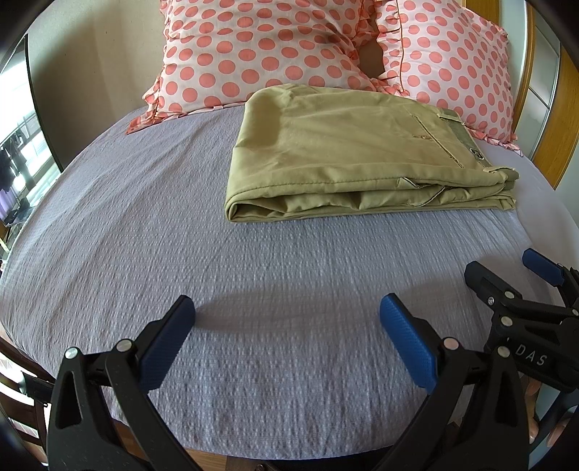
Q: Distance to the point at (x=223, y=272) exceeds distance to the point at (x=166, y=394) by how much, in mm? Return JSON.
A: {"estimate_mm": 47}
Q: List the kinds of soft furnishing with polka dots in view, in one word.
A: Pillows
Q: Find the depth of the point at (x=259, y=117). Give it in mm. Return JSON.
A: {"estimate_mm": 218}
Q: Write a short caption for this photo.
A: Robot grippers over a bed
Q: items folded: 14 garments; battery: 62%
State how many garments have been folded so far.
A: 14 garments have been folded so far.
Q: Which is closer: the point at (x=147, y=250), the point at (x=261, y=140)? Return JSON.
A: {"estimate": "point at (x=147, y=250)"}
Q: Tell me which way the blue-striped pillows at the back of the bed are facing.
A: The pillows at the back aren't blue-striped; they have pinkish-red polka dots on a pale background.
